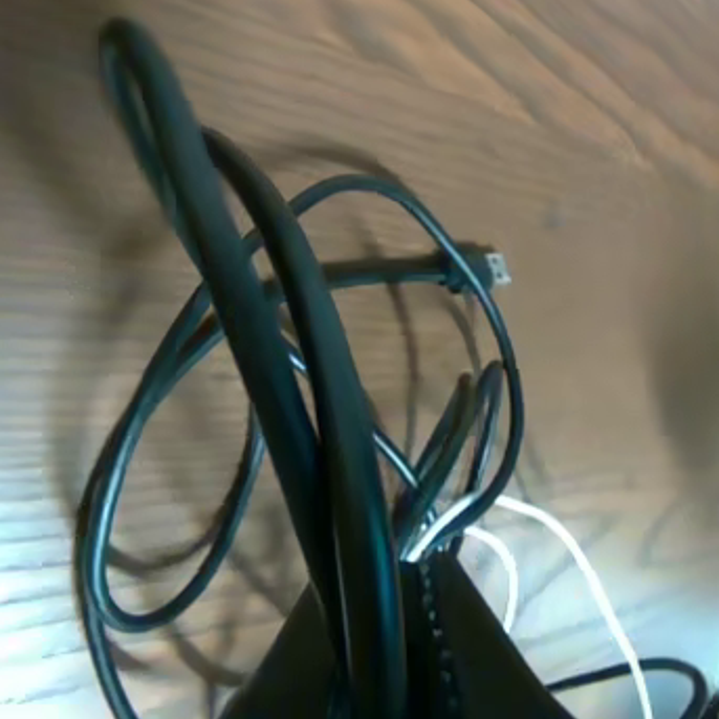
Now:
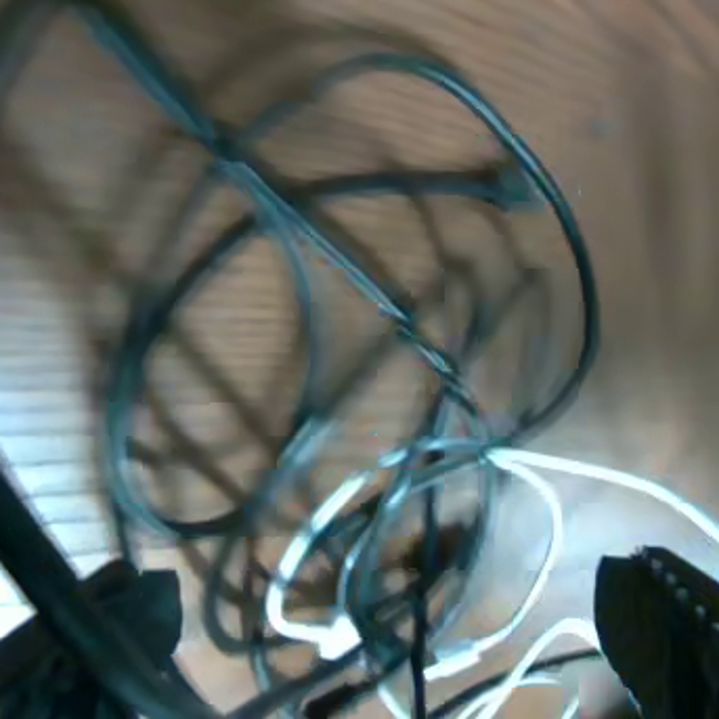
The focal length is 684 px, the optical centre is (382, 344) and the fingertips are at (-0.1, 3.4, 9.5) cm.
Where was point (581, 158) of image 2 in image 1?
[538, 246]
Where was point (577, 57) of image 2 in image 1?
[530, 160]
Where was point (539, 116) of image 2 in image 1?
[496, 212]
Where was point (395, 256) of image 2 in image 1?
[369, 346]
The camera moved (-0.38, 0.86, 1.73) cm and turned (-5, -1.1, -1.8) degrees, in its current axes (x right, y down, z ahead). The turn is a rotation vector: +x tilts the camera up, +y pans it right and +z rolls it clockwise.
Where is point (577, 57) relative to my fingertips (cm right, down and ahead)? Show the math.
In image 1: (530, 160)
Lens distortion: small
With the camera's turn undone = (530, 160) rotated by (5, 1.1, 1.8) degrees = (555, 98)
Parallax in y = 98 - 57 = 41 px
Pixels from centre = 98 - 344 = -246 px
Depth = (focal length * move down - pixels from centre * move ahead) / parallax = (684 * 0.86 - (-246) * 1.73) / 41 = (588.24 - (-425.58)) / 41 = 1013.82 / 41 = 24.7 cm
Right of the camera = (x - centre x) * depth / focal length = (577 - 382) * 24.7 / 684 = 7.0 cm
Down from the camera = (y - centre y) * depth / focal length = (57 - 344) * 24.7 / 684 = -10.4 cm
Offset = (right, down, depth) - fingertips = (7.0, -10.4, 24.7) - (-0.1, 3.4, 9.5) = (7.1, -13.8, 15.2) cm
Is that point where the fingertips would close? no
